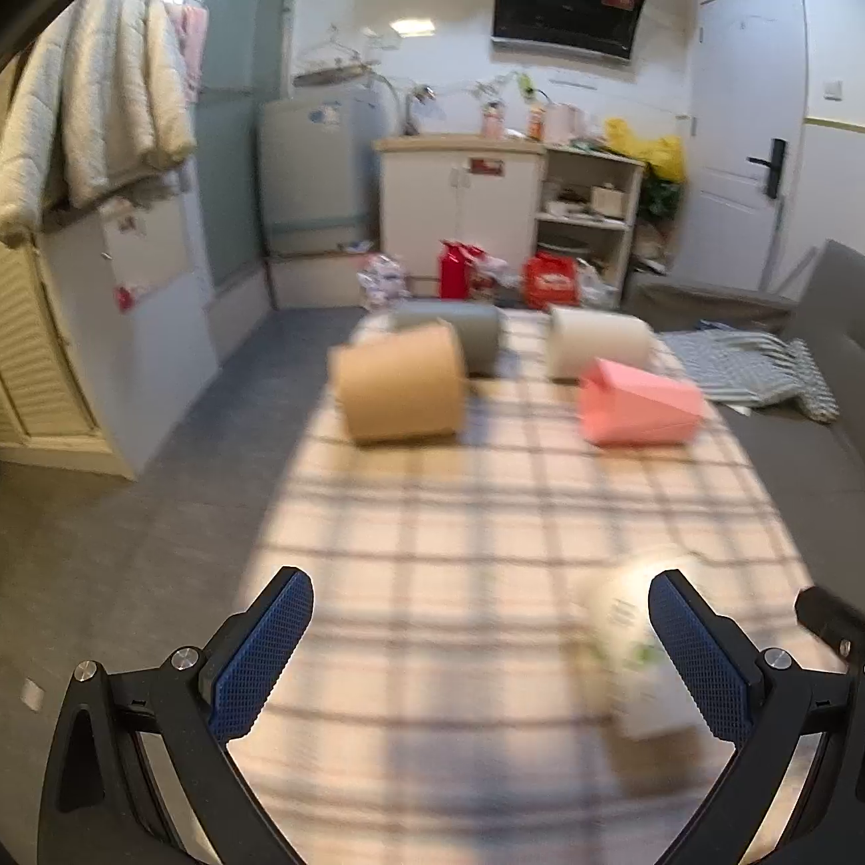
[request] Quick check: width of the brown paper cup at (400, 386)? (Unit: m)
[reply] For the brown paper cup at (400, 386), the width is 0.090 metres.
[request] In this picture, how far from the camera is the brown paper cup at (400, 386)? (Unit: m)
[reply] The brown paper cup at (400, 386) has a depth from the camera of 0.275 metres.
